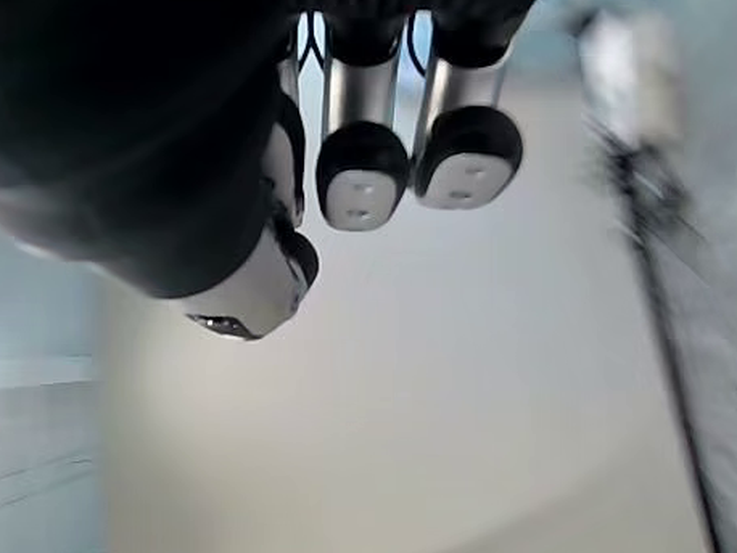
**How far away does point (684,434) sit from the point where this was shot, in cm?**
156.3 cm from the camera.

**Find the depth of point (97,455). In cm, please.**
That's 176.5 cm.

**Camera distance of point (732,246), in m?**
Close to 1.323 m.

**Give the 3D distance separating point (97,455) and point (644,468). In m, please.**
Looks like 1.886 m.

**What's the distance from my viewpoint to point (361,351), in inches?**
It's about 65.5 in away.

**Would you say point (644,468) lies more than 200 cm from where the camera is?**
No

